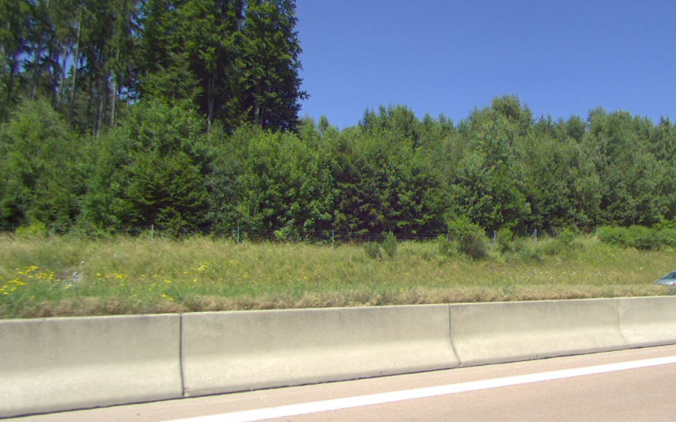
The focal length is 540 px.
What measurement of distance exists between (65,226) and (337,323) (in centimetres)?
3589

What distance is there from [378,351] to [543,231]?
51418mm

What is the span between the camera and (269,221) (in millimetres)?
39986

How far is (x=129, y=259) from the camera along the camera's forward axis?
91.3 feet

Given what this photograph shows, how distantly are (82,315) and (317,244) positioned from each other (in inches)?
1263

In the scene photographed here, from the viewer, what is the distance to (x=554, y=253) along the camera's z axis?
42.2 metres

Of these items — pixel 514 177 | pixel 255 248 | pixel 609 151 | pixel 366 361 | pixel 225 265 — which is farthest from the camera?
pixel 609 151

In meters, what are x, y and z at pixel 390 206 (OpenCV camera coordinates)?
(4.26, -0.34, 43.40)

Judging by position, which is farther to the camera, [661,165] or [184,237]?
[661,165]

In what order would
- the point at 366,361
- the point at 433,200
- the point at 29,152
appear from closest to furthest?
the point at 366,361 → the point at 29,152 → the point at 433,200

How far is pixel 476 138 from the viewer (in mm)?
51657

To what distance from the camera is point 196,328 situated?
5.89m

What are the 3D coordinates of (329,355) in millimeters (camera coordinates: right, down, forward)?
(-97, 1655, 6431)

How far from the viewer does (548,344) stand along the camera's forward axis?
25.7ft

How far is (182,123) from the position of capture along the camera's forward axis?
4081cm

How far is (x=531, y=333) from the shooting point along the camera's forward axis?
7.88 m

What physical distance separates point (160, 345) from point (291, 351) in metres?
1.40

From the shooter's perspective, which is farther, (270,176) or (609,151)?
(609,151)

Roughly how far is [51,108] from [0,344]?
44069 mm

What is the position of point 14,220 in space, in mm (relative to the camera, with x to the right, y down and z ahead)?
(-21080, 697, 37842)

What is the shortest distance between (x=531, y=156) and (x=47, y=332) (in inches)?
2224

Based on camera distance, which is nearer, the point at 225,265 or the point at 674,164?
the point at 225,265

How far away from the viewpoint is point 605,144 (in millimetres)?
68137
